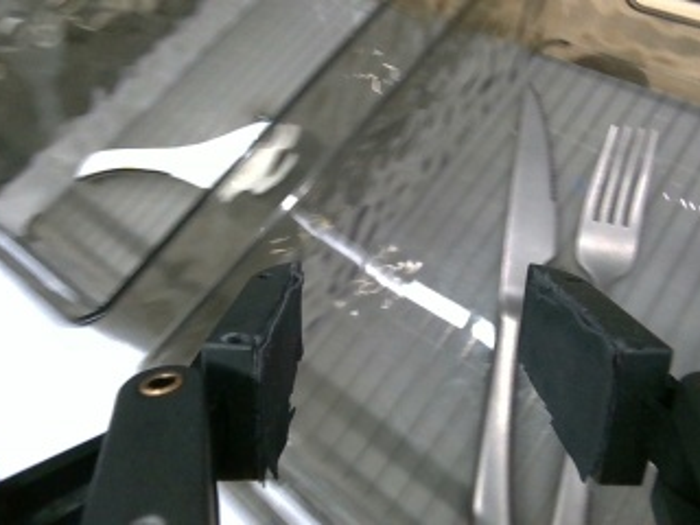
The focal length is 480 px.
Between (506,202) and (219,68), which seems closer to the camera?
(506,202)

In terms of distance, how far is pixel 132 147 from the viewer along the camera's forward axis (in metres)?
0.278

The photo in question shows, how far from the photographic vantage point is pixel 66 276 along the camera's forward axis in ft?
0.816

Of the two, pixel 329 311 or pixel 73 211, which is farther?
pixel 73 211

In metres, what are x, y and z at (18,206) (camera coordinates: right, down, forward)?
(-0.190, -0.032, 0.277)

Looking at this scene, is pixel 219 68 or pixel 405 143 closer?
pixel 405 143

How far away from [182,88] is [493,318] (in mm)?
227

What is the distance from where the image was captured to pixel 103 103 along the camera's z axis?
0.975ft

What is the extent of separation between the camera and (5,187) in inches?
11.23

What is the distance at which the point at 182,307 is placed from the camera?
0.526 feet

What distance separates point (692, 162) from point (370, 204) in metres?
0.147

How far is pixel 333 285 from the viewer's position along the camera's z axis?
20.6 cm

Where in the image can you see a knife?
[515,296]

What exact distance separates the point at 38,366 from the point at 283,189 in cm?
15.9

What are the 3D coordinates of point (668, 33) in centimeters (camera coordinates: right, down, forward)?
(14.6, -10.5, 21.3)

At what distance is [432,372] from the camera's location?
7.55 inches

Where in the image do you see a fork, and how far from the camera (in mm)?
[602,248], 194 mm

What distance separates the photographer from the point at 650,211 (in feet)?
0.661

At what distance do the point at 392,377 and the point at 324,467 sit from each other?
4.4 cm
